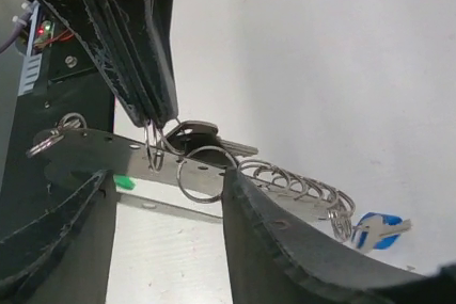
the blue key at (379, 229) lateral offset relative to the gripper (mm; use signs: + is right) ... +144
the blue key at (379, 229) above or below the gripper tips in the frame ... below
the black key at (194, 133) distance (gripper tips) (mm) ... 26
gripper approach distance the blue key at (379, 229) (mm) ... 65
